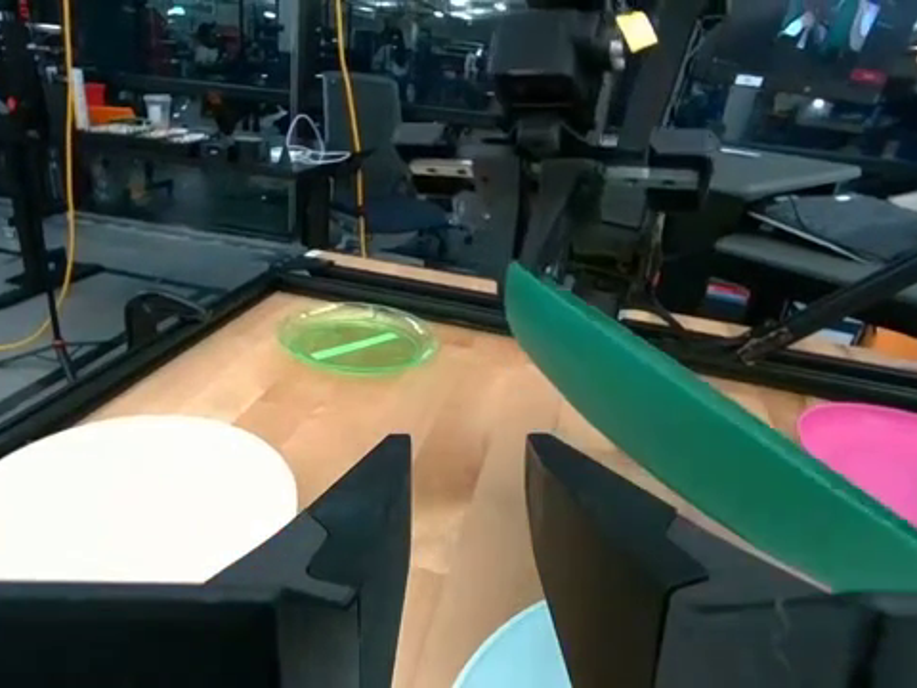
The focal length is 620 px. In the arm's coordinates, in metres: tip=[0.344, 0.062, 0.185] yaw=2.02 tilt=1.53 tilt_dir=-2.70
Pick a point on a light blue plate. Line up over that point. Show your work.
Light blue plate: at (514, 660)
Where the gripper would land: below the image
Gap right in the image ≈ 0.057 m
Gap up in the image ≈ 0.110 m
Image right, in the arm's axes = (cos(yaw), sin(yaw)) = (cos(2.02), sin(2.02)) = (-0.434, 0.901)
Image up, in the arm's axes = (-sin(yaw), cos(yaw)) = (-0.901, -0.434)
Move = gap right · image right + gap up · image up = 0.057 · (-0.434, 0.901) + 0.110 · (-0.901, -0.434) = (-0.124, 0.004) m
Target = tip + move = (0.344, 0.062) + (-0.124, 0.004) = (0.220, 0.066) m
Distance to move = √((-0.124)² + 0.004²) = 0.124 m
Lined up before the move (within 0.02 m)? 0.124 ≥ 0.02, so no
